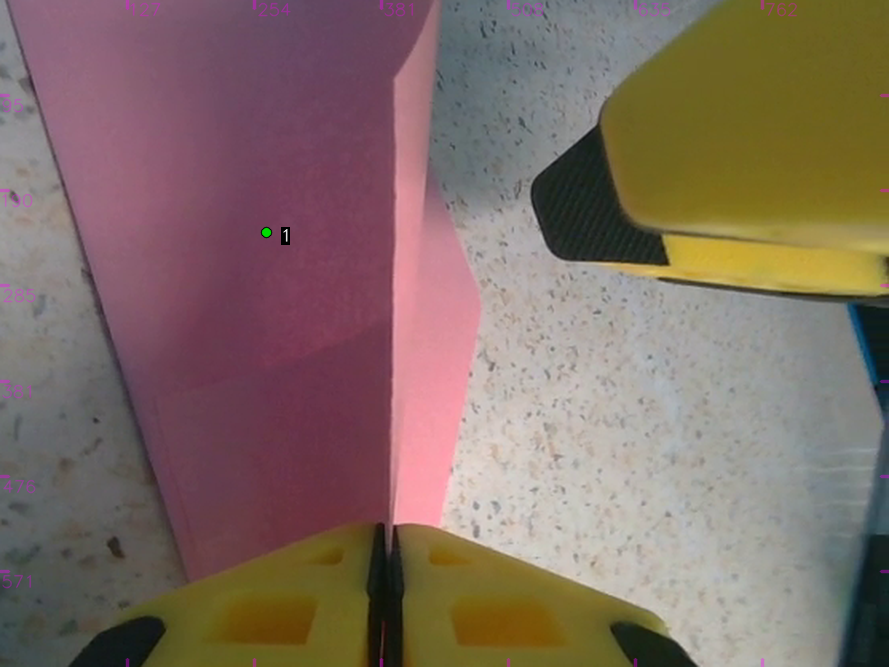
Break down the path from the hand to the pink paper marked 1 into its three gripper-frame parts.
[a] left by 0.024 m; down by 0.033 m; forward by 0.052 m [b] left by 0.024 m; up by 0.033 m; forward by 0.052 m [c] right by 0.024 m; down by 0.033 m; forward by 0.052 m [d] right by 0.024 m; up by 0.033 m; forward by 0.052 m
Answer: b
